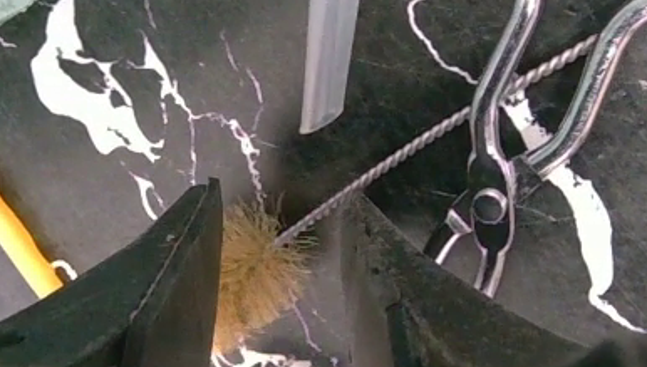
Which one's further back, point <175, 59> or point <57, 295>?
point <175, 59>
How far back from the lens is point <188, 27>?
15.1 cm
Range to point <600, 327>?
14.3 cm
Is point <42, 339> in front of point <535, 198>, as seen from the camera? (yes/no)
yes
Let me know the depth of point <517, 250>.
14.3 cm
